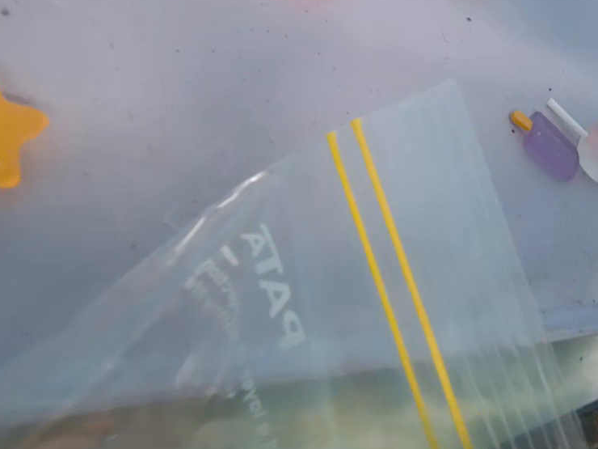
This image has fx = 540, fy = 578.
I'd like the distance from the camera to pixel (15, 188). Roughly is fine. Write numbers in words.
one hundred thirty-five millimetres

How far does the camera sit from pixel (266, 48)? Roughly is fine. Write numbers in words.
one hundred fifty-eight millimetres

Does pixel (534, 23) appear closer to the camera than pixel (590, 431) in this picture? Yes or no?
no

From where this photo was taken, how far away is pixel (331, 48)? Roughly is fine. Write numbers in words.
one hundred sixty-six millimetres

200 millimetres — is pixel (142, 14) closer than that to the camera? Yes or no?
yes

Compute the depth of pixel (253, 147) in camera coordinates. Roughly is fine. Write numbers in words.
one hundred fifty-three millimetres

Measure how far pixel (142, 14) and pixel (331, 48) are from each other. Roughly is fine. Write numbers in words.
forty-seven millimetres

